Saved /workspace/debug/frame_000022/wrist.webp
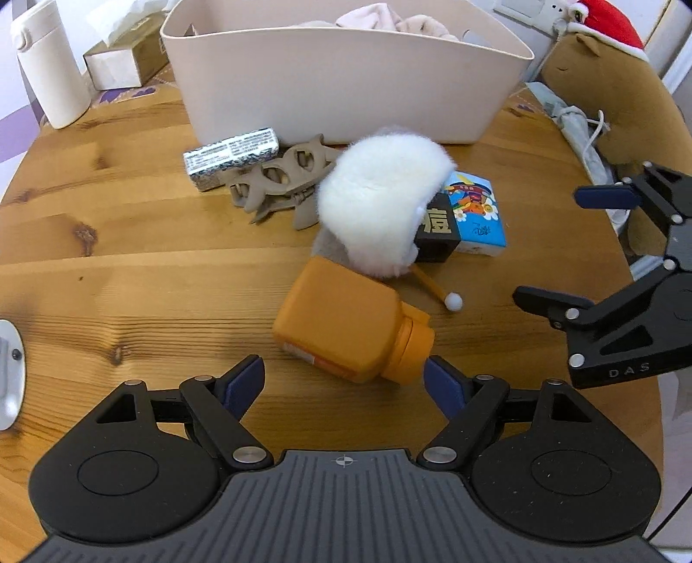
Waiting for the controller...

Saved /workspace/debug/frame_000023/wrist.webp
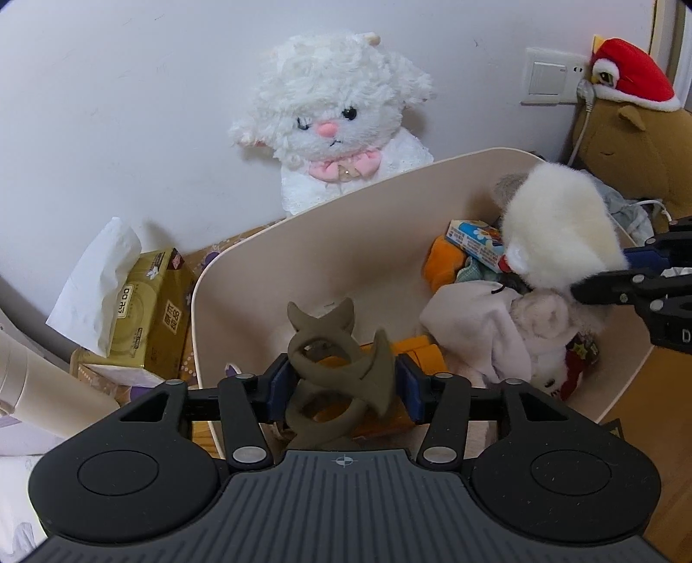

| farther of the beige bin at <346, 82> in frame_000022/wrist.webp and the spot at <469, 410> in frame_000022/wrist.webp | the beige bin at <346, 82> in frame_000022/wrist.webp |
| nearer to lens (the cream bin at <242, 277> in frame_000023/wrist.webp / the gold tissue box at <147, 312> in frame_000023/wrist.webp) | the cream bin |
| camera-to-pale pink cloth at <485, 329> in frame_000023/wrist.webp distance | 17.3 cm |
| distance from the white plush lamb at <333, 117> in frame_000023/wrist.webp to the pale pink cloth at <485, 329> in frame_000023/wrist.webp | 16.8 cm |
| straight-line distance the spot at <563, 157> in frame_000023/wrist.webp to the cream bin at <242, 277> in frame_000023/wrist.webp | 55.7 cm |
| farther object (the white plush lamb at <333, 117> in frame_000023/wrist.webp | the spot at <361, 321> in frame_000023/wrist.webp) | the spot at <361, 321> in frame_000023/wrist.webp |
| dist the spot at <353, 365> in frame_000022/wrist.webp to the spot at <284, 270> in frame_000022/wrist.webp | 8.6 cm |
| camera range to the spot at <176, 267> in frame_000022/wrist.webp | 20.1 cm |
